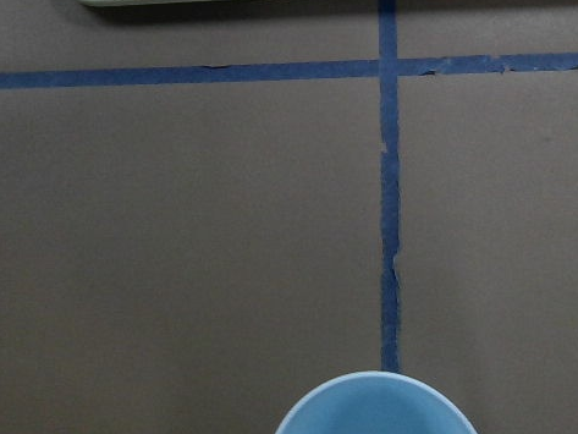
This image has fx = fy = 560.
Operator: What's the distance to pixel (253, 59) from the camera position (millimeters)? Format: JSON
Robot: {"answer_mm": 313}
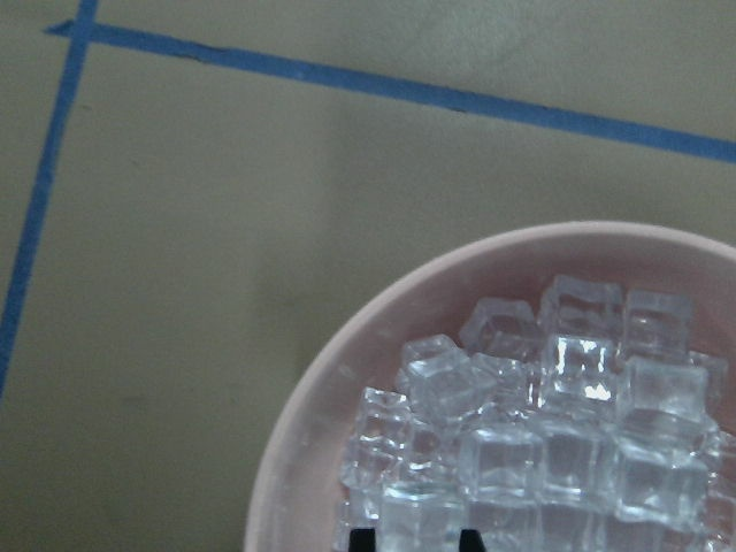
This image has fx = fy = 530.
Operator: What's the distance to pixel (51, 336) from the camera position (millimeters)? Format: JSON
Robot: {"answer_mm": 258}
